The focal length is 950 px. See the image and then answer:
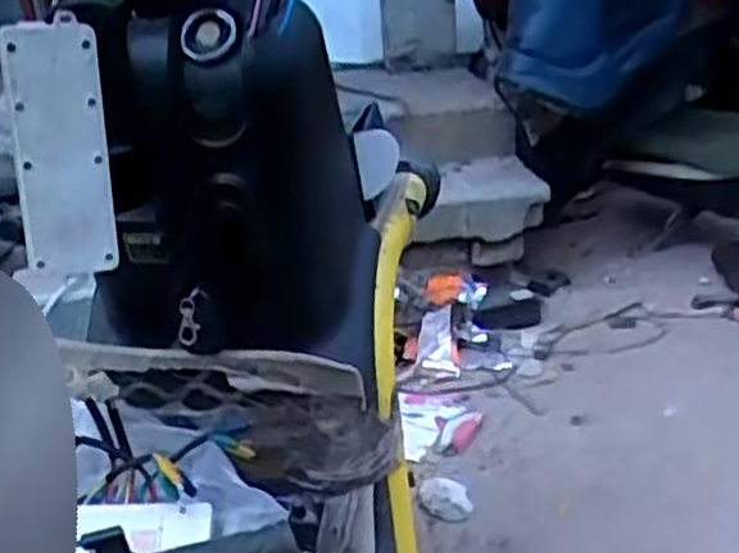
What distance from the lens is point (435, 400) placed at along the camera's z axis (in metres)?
1.555

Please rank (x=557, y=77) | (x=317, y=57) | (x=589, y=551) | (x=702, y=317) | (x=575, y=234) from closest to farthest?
(x=317, y=57)
(x=589, y=551)
(x=557, y=77)
(x=702, y=317)
(x=575, y=234)

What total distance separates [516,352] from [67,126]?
120.9 centimetres

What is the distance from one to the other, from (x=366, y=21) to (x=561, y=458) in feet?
3.484

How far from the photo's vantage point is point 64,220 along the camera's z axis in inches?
24.67

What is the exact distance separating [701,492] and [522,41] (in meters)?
0.766

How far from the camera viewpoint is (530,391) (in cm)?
159.7

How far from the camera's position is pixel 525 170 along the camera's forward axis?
1.830 meters

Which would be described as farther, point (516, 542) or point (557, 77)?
point (557, 77)

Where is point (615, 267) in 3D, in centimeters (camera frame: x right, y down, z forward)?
(54.0, -1.9, 209.7)

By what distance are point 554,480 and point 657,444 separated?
182 mm

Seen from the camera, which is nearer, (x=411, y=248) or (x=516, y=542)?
(x=516, y=542)

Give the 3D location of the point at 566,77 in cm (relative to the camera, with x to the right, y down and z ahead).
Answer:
(34.4, -34.7, 168.0)

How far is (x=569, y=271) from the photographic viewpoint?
200.0 centimetres

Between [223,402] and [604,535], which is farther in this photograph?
[604,535]

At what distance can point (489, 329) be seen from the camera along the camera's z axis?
170.3 cm

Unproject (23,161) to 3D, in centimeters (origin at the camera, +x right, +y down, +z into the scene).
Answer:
(-22.1, -7.4, 61.2)

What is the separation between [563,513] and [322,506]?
2.181 feet

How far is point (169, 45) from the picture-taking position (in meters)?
0.611

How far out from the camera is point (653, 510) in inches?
51.22

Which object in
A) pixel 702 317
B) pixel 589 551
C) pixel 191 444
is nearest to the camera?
pixel 191 444

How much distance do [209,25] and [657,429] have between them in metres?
1.062

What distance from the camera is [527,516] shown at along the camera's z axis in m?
1.292
